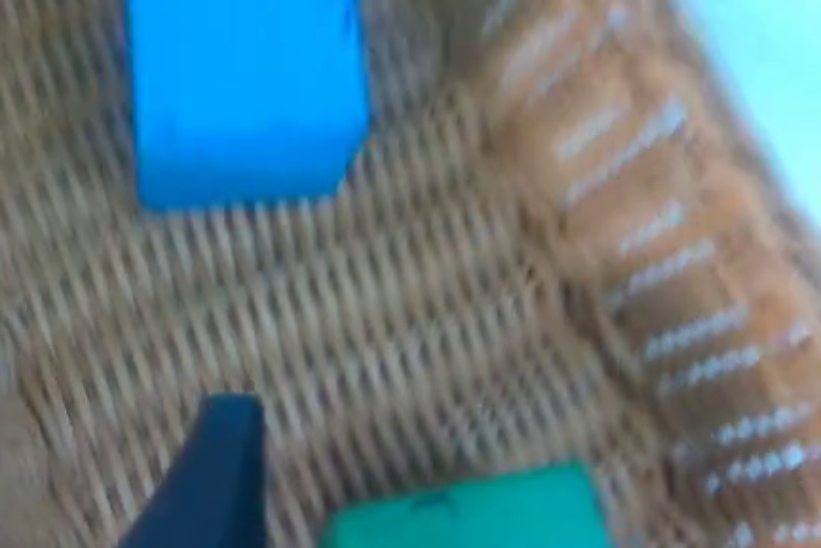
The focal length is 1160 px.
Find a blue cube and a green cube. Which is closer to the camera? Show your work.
Blue cube: pixel (246, 54), depth ≈ 24.9 cm
Green cube: pixel (464, 535), depth ≈ 22.5 cm
Compare the depths: 22.5 < 24.9
Closer: green cube
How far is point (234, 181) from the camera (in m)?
0.272
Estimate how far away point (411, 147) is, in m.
0.303
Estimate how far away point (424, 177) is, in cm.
30.0
